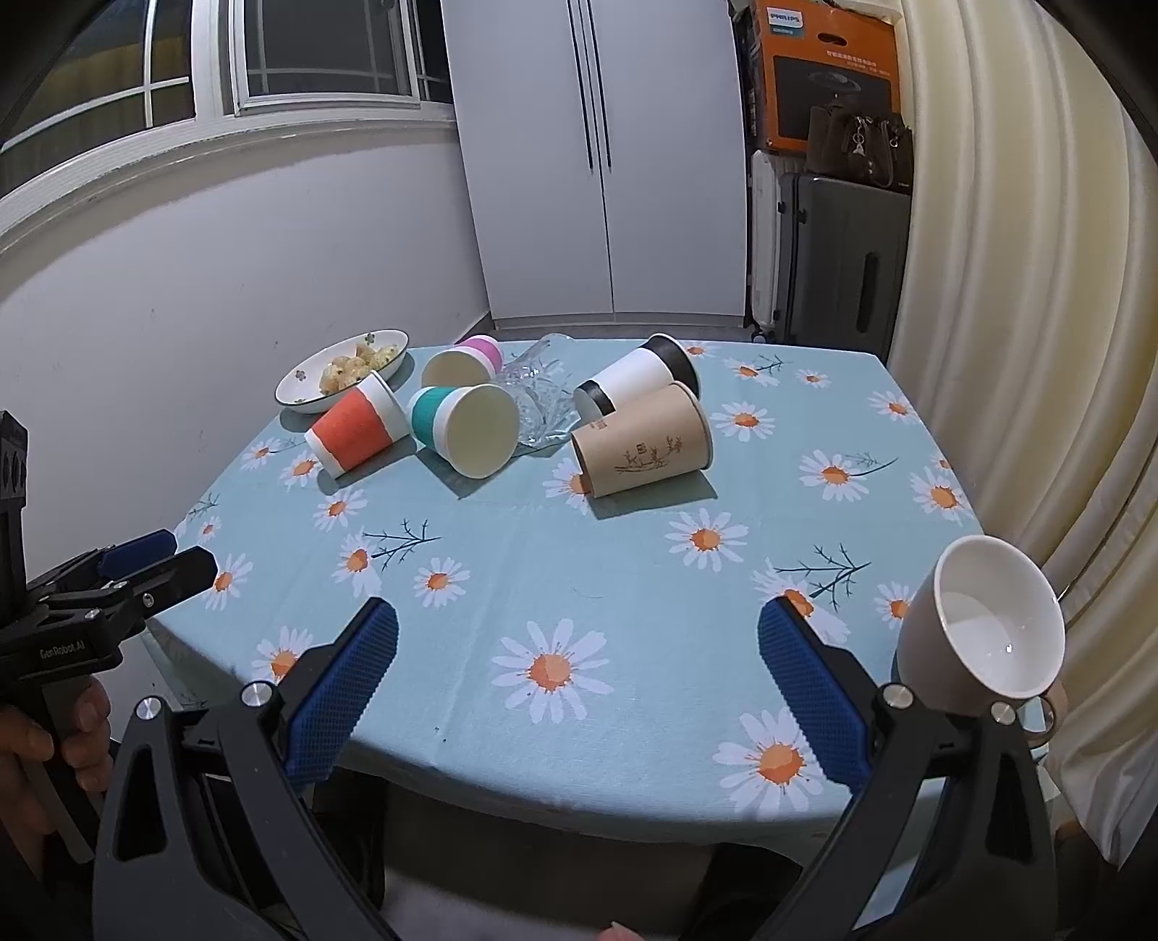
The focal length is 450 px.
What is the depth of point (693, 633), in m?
0.237
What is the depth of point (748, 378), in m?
0.444
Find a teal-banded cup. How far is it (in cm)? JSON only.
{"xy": [468, 426], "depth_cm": 33.7}
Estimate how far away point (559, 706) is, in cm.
21.4
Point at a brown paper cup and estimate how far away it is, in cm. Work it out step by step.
Pixel: (653, 439)
Opposite edges: (576, 456), (707, 420)
Size in the image = sqrt((707 - 576)**2 + (456 - 420)**2) = 136 px
True size ~ 9.4 cm
Distance from the camera = focal length * true size / size in the image = 450 * 9.4 / 136 = 31.1 cm
